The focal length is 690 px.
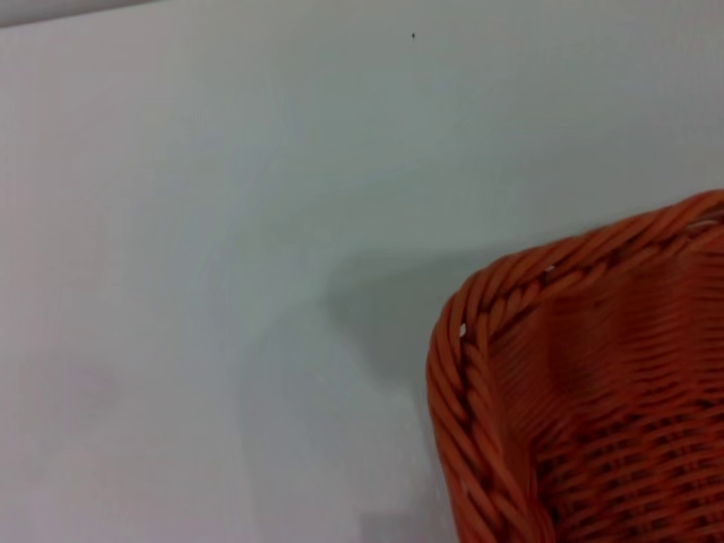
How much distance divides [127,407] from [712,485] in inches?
7.89

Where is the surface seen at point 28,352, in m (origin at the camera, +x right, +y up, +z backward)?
(-0.124, -0.030, -0.265)

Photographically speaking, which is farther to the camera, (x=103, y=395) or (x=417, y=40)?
(x=417, y=40)

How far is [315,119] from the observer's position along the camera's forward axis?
0.969 feet

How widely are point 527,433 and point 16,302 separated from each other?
0.657 ft

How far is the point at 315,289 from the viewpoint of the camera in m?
0.265

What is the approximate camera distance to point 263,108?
0.984 feet

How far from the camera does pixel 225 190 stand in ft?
0.937

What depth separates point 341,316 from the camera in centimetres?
26.0

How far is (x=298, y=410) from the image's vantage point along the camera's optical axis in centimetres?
24.8

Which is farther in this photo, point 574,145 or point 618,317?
point 574,145

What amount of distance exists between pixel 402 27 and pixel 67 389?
8.13 inches

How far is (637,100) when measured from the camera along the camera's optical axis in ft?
0.935

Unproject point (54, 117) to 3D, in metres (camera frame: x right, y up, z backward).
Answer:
(-0.133, 0.070, -0.309)

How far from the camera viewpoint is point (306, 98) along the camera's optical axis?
0.300 metres

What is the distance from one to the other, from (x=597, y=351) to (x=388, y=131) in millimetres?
123
